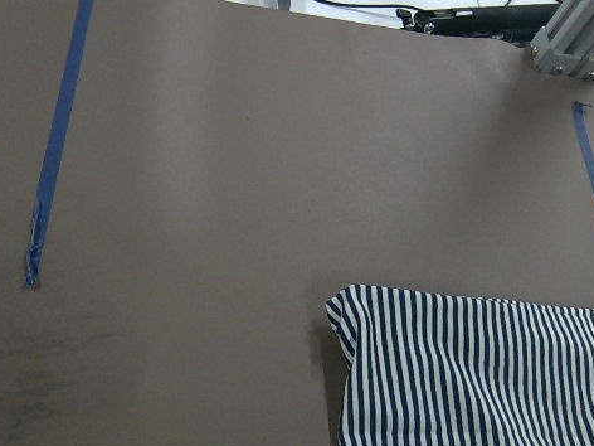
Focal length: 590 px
Q: Estimate how far from the lens the spot at (27, 102) is.
A: 0.390 meters
Q: Find the difference in distance from the camera, the spot at (536, 43) versus the spot at (498, 247).
A: 0.097 meters
Q: The spot at (490, 64) and the spot at (247, 92): which is further from the camera?
A: the spot at (490, 64)
Q: Tell me how far into the scene the spot at (402, 415) sits, measured from the camera.
A: 0.329 meters
Q: How far back from the lens is the spot at (71, 391)?
A: 0.305 meters
Q: Taking depth into account, what's the distance between the spot at (247, 92) and the spot at (27, 102)?
A: 0.147 meters
Q: How much distance lies between the spot at (490, 64) and the spot at (536, 43), point to point?
A: 0.046 meters
Q: Between the spot at (498, 247) and the spot at (71, 391), how far is it?
A: 0.291 meters
